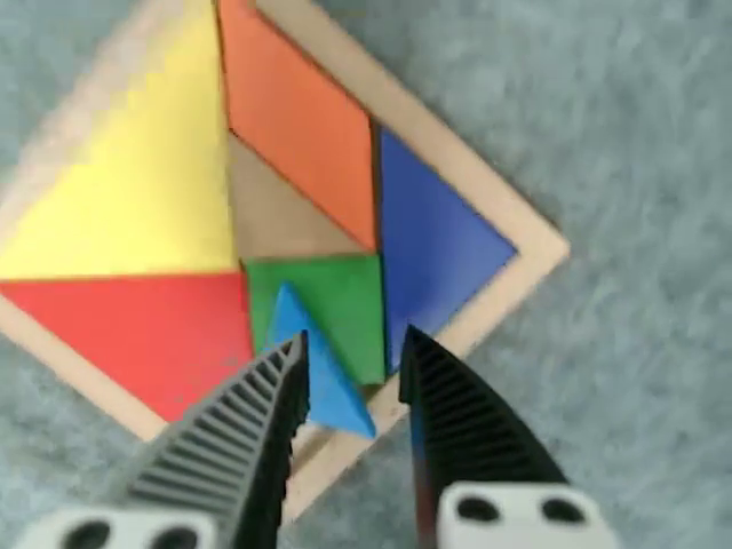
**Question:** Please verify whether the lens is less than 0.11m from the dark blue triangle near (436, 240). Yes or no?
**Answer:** no

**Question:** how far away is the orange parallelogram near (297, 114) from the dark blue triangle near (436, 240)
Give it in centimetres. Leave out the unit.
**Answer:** 4.9

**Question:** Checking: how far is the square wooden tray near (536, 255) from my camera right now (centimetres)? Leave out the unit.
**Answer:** 13.6

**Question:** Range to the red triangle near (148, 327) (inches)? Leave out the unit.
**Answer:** 5.8

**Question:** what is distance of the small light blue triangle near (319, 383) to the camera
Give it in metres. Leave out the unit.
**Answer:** 0.147

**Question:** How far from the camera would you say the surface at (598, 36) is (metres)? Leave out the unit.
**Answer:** 0.125

